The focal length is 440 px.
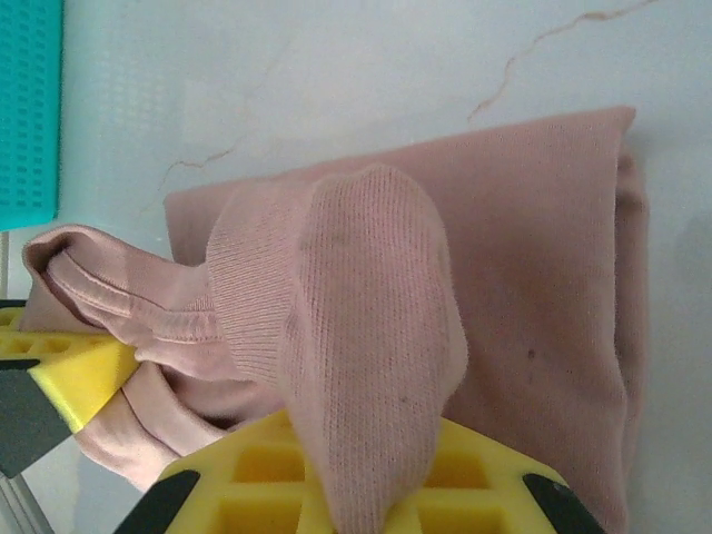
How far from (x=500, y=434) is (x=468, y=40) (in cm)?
14.1

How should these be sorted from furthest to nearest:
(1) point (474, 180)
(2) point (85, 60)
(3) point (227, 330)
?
(2) point (85, 60), (1) point (474, 180), (3) point (227, 330)

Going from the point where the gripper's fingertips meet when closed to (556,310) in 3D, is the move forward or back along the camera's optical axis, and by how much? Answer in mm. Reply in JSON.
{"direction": "forward", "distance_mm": 43}

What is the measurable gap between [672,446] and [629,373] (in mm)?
22

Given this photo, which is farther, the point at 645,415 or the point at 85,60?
the point at 85,60

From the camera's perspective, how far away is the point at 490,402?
15.1cm

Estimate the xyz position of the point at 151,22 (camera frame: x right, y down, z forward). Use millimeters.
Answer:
(-145, -175, 310)

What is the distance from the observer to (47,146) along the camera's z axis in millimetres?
416

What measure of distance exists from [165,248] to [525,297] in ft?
0.81

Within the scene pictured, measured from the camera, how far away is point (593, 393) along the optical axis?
13.0cm

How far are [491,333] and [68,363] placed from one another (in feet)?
0.52

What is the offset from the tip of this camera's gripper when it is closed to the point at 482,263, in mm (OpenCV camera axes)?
(43, -35, 58)

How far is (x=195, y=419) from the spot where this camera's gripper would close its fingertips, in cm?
10.3

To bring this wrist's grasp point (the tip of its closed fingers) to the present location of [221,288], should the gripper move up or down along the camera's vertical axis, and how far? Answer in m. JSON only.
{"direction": "up", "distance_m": 0.029}

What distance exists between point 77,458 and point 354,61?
1.486 feet

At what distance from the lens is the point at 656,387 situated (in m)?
0.12

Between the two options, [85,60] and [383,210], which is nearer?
[383,210]

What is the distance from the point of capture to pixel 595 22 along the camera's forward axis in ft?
0.44

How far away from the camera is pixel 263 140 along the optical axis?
0.769 feet

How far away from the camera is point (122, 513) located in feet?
1.17

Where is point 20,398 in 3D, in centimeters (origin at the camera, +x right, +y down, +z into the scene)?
(-12.6, 5.0, 16.4)

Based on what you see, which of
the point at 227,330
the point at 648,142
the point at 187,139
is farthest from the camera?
the point at 187,139

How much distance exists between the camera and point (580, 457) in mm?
132

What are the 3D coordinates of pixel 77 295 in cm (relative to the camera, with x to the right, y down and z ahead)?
(-11.2, 1.1, 17.5)

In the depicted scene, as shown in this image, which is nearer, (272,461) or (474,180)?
(272,461)

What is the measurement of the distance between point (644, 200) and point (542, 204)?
0.03 m

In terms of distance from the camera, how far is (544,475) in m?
0.06
